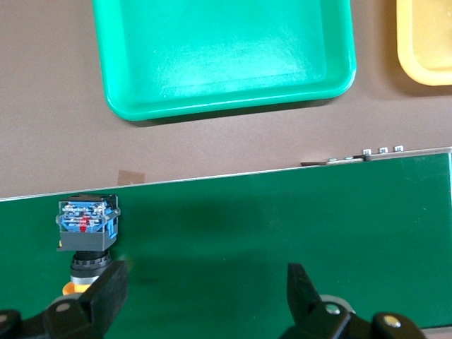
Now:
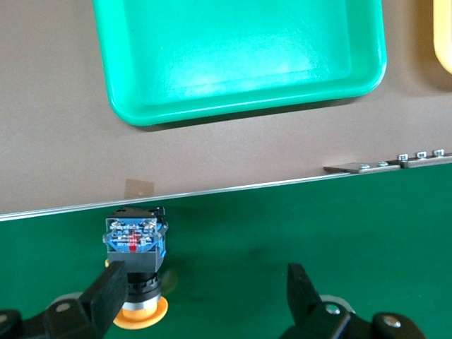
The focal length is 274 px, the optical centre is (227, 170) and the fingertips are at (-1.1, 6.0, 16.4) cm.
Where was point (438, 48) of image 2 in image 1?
[401, 56]
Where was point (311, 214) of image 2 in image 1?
[280, 201]
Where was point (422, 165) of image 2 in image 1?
[382, 158]
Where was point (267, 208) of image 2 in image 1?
[234, 196]
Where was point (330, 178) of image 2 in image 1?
[298, 169]
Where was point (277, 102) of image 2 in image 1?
[258, 102]
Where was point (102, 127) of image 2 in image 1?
[98, 122]
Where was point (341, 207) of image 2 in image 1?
[308, 195]
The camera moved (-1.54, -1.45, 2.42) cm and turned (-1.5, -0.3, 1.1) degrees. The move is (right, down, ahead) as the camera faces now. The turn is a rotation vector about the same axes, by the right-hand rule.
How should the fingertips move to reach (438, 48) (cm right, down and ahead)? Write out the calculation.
In image 1: (401, 56)
Lens distortion: small
Without the rotation = (401, 56) rotated by (1.5, 0.3, -1.1) degrees = (403, 44)
Disparity in x = 403 - 438 = -35 px
Pixels from centre = 403 - 227 = 176 px
Depth = (focal length * move right - pixels from centre * move ahead) / disparity = (274 * (-1.54) - 176 * 2.42) / (-35) = (-421.96 - 425.92) / (-35) = -847.88 / (-35) = 24.2 cm
Right of the camera ~ 18.8 cm
Down from the camera ~ -10.9 cm
From the fingertips = (right, down, depth) - fingertips = (18.8, -10.9, 24.2) - (-1.1, 6.0, 16.4) = (19.9, -16.9, 7.8) cm
Between the fingers? no
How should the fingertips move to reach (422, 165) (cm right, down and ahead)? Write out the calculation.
In image 1: (382, 158)
Lens distortion: small
Without the rotation = (382, 158) rotated by (1.5, 0.3, -1.1) degrees = (384, 148)
Disparity in x = 384 - 422 = -38 px
Pixels from centre = 384 - 227 = 157 px
Depth = (focal length * move right - pixels from centre * move ahead) / disparity = (274 * (-1.54) - 157 * 2.42) / (-38) = (-421.96 - 379.94) / (-38) = -801.9 / (-38) = 21.1 cm
Right of the camera ~ 15.2 cm
Down from the camera ~ -0.4 cm
From the fingertips = (right, down, depth) - fingertips = (15.2, -0.4, 21.1) - (-1.1, 6.0, 16.4) = (16.3, -6.4, 4.7) cm
Between the fingers? no
